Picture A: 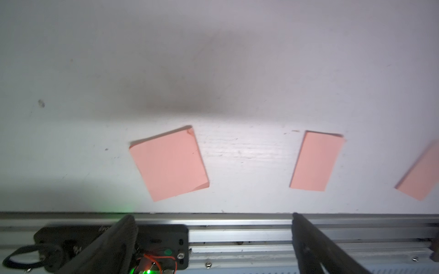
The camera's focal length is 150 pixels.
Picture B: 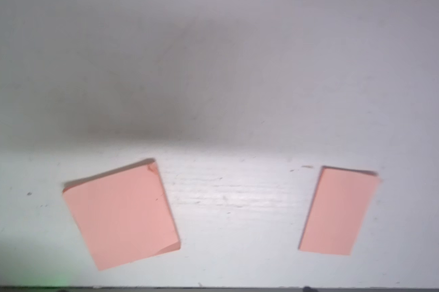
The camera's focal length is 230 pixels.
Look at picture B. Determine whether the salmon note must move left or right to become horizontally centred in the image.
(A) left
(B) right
A
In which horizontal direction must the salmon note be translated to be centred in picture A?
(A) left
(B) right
A
